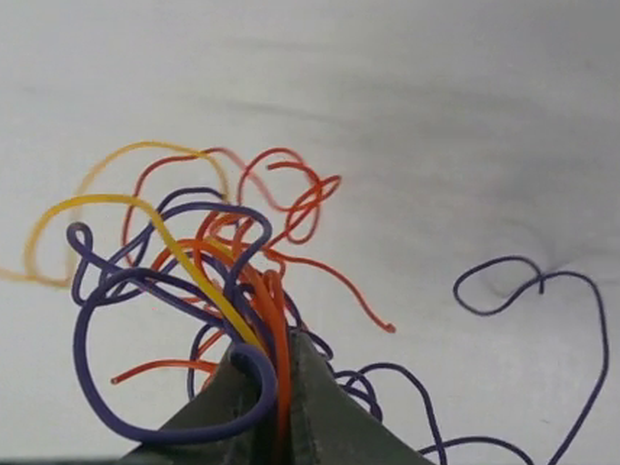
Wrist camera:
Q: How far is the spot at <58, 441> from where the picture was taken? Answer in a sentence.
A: From the viewpoint of this photo, the spot at <58, 441> is 44.8 centimetres away.
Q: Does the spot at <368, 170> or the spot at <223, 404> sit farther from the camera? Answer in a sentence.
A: Depth comparison of the spot at <368, 170> and the spot at <223, 404>: the farther is the spot at <368, 170>.
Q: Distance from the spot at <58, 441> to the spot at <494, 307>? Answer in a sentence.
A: The distance from the spot at <494, 307> to the spot at <58, 441> is 34.3 centimetres.
